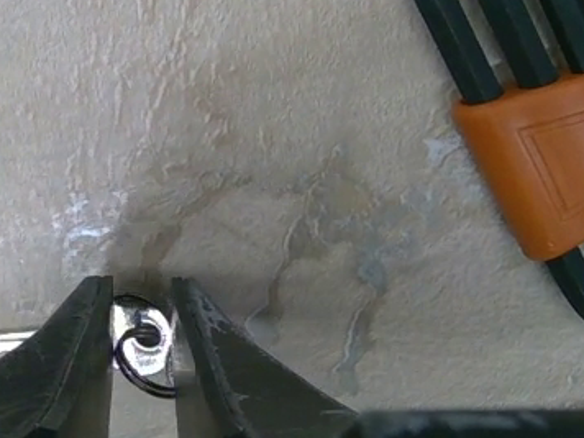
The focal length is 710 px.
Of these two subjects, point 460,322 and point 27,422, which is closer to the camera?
point 27,422

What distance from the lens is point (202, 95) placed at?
134 mm

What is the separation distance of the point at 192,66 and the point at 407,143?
4.2cm

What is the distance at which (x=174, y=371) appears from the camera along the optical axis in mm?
145

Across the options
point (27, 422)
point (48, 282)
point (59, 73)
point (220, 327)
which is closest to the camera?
point (27, 422)

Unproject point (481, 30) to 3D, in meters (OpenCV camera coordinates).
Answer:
(0.031, -0.032, 0.126)

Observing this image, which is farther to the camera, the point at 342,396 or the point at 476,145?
the point at 342,396

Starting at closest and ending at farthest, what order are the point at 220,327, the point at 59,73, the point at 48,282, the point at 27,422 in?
the point at 27,422 → the point at 220,327 → the point at 59,73 → the point at 48,282

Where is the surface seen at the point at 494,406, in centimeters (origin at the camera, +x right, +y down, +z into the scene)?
(4.0, 3.8, 16.0)

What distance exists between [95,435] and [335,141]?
6.8 cm

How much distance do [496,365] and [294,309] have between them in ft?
0.136

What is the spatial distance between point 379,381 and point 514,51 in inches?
2.89

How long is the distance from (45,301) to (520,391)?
0.102m

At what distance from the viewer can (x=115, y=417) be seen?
0.168 m

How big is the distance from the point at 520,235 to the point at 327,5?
53 millimetres

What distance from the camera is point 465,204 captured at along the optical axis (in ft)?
0.463

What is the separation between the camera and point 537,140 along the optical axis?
125 mm

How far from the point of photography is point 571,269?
0.136m

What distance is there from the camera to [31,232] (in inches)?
5.80

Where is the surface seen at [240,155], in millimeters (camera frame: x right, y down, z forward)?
(-10, -12, 138)

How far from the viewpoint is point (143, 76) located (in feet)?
0.434

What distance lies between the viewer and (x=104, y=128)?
0.137m

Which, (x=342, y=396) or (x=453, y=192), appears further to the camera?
(x=342, y=396)
